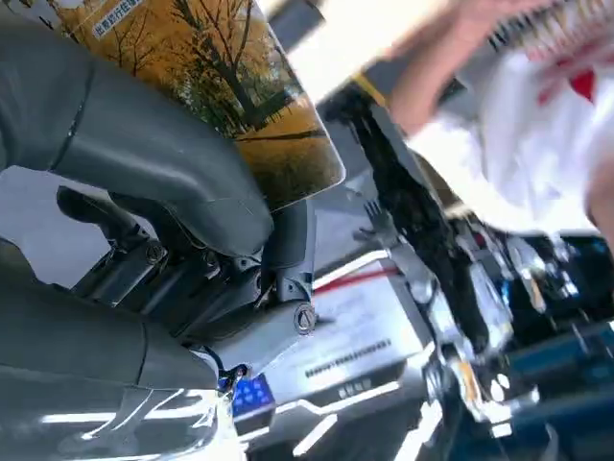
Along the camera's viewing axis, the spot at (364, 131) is two hundred thirty centimetres out.
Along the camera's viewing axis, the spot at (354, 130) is two hundred thirty centimetres out.
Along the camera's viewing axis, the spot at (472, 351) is one hundred seventy-eight centimetres out.
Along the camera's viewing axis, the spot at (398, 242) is one hundred ninety centimetres out.
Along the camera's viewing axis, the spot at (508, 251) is four hundred eight centimetres out.
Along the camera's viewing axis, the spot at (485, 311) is one hundred eighty-six centimetres out.
